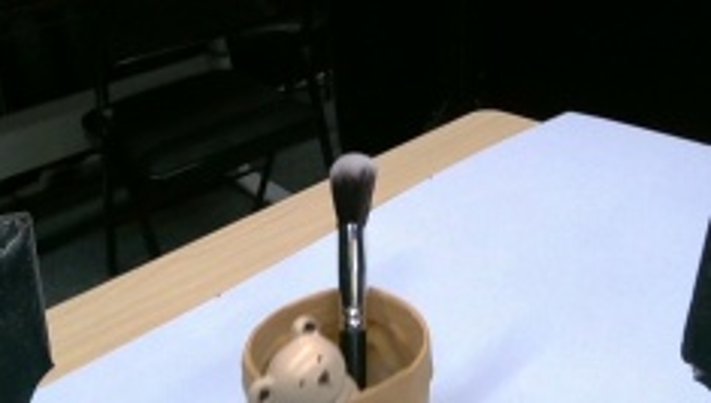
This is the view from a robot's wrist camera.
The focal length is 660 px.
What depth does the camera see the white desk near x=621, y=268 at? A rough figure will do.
Roughly 42 cm
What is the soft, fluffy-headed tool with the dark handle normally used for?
Applying makeup
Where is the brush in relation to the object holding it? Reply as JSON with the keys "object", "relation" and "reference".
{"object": "brush", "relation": "in", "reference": "tan round container"}
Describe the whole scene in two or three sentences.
A tan round container with a small bear figure stands on a table with a light wood edge and a white covering, and a dark-handled brush stands upright in it. Behind the table, a black chair is visible in a dark background. Dark gripper parts show at the left and right edges of the view.
